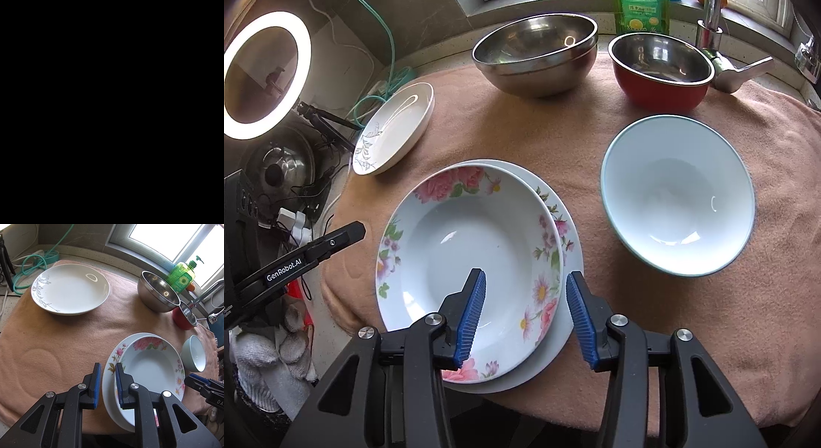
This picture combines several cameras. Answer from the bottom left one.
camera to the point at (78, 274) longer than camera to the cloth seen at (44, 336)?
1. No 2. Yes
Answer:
2. Yes
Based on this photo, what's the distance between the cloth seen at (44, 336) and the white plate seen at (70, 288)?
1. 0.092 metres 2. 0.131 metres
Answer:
2. 0.131 metres
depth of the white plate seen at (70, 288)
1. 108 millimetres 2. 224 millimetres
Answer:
2. 224 millimetres
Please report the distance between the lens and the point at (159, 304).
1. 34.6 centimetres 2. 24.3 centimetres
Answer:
2. 24.3 centimetres
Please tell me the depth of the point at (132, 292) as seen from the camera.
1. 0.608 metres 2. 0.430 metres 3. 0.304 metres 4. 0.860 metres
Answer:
3. 0.304 metres
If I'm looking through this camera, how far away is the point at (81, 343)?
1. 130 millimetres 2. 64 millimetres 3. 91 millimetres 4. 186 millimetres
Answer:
4. 186 millimetres
